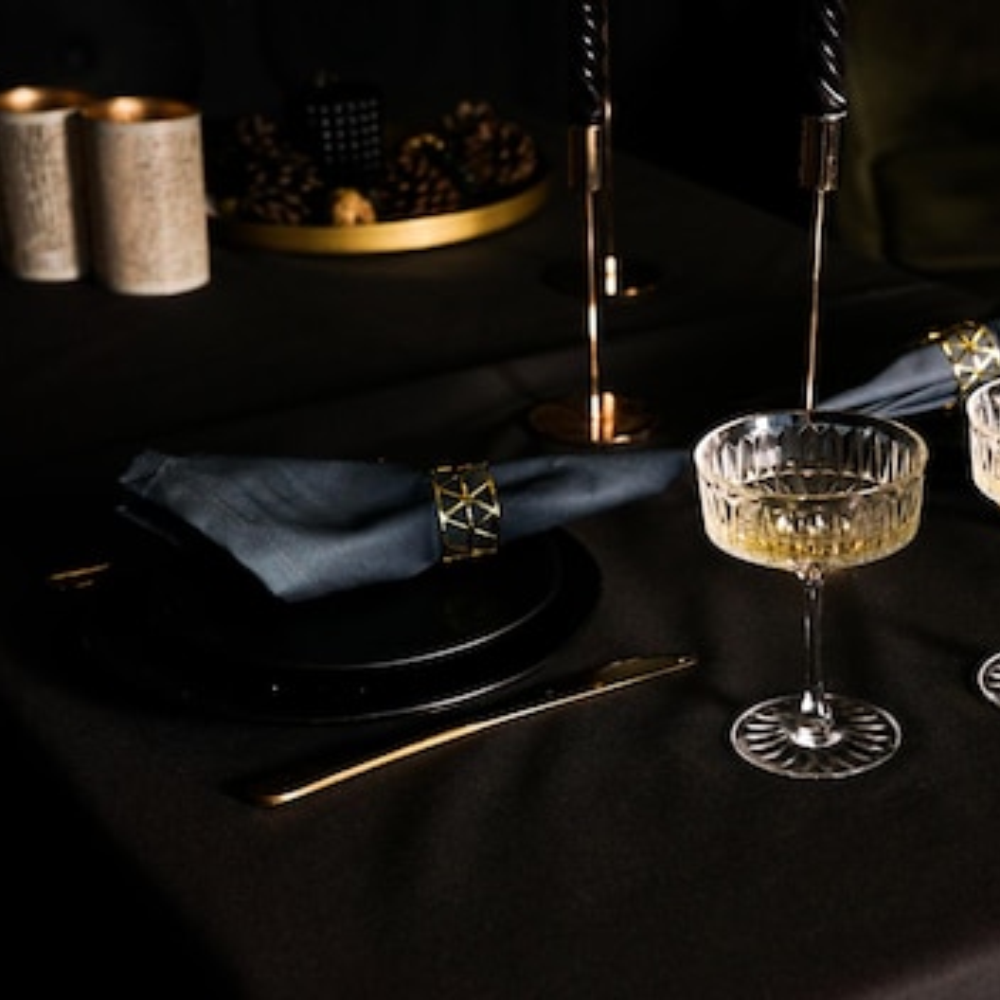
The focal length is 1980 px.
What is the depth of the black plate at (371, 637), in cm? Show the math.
Opposite edges: (81, 627), (579, 627)
Physical size ≈ 22.5 cm
Size in pixels = 579 - 81 = 498 px
Depth = focal length · physical size / size in pixels = 1980 · 22.5 / 498 = 89.5 cm
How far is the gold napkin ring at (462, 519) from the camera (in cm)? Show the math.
Opposite edges: (466, 463), (466, 561)
Physical size ≈ 4.6 cm
Size in pixels = 561 - 463 = 98 px
Depth = focal length · physical size / size in pixels = 1980 · 4.6 / 98 = 92.9 cm
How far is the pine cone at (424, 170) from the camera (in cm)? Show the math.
Opposite edges: (371, 196), (465, 195)
Physical size ≈ 7.4 cm
Size in pixels = √((465 - 371)² + (196 - 195)²) = 94 px
Depth = focal length · physical size / size in pixels = 1980 · 7.4 / 94 = 155.9 cm
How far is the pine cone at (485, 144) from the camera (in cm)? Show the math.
Opposite edges: (469, 100), (507, 194)
Physical size ≈ 8.5 cm
Size in pixels = √((507 - 469)² + (194 - 100)²) = 101 px
Depth = focal length · physical size / size in pixels = 1980 · 8.5 / 101 = 166.6 cm
